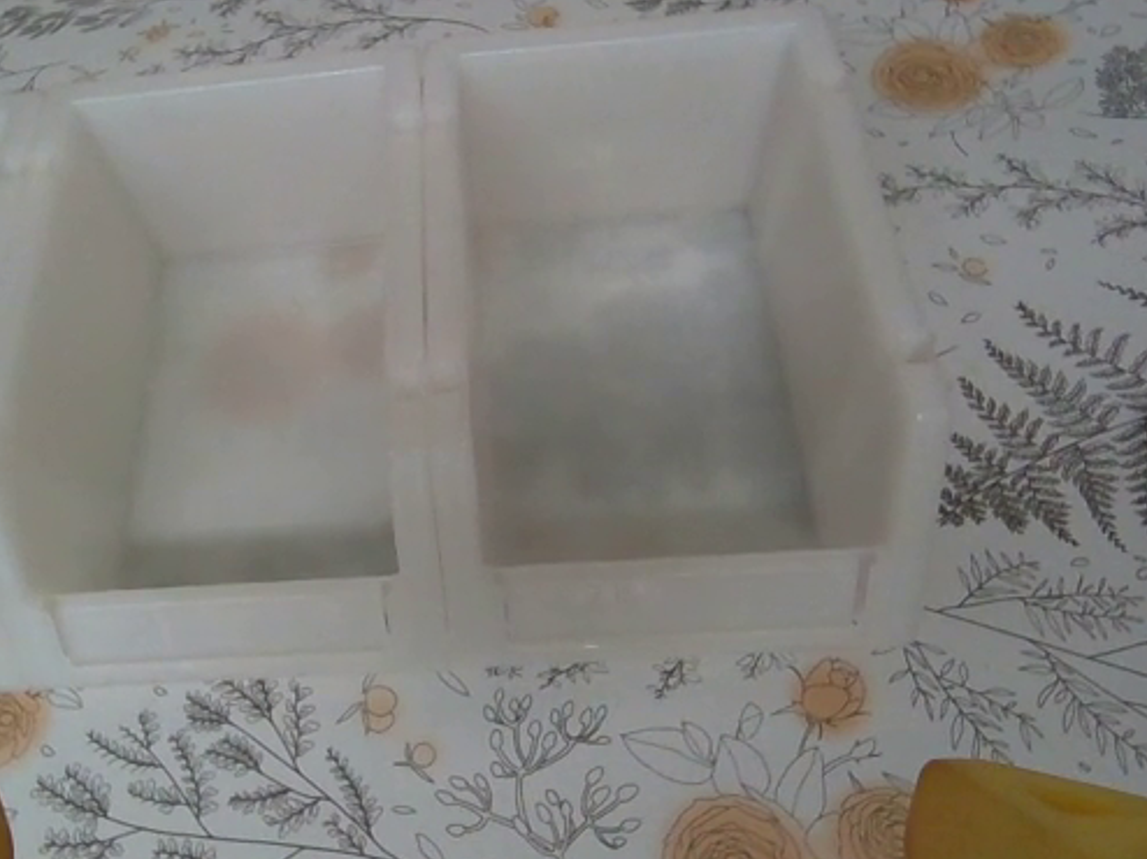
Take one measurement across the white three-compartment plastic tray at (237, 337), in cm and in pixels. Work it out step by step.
Physical size ≈ 18.1 cm
Edge pixels: (296, 63), (327, 668)
Size in pixels = sqrt((327 - 296)^2 + (668 - 63)^2) = 606 px
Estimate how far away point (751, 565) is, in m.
0.228
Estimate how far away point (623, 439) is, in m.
0.295
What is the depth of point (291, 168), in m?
0.307
